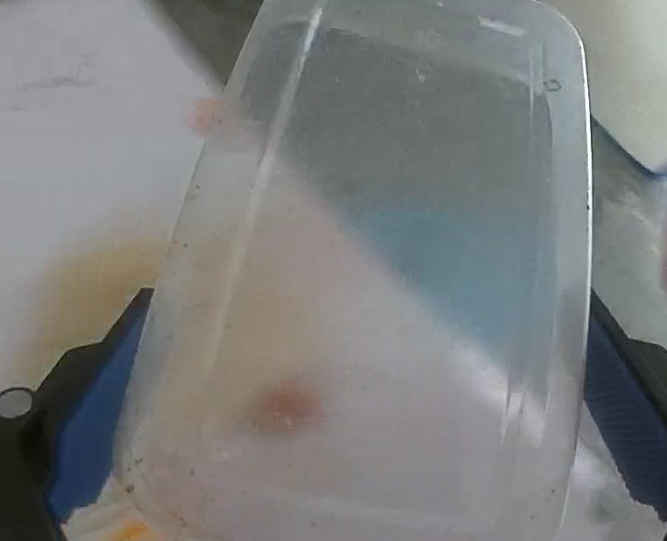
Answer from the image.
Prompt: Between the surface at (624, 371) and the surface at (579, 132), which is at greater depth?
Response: Depth comparison of the surface at (624, 371) and the surface at (579, 132): the farther is the surface at (579, 132).

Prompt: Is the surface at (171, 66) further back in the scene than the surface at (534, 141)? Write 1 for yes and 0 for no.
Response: 1

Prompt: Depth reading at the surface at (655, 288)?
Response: The surface at (655, 288) sits 112.9 cm from the camera.

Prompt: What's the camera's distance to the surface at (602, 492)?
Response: The depth at the surface at (602, 492) is 30.3 cm.

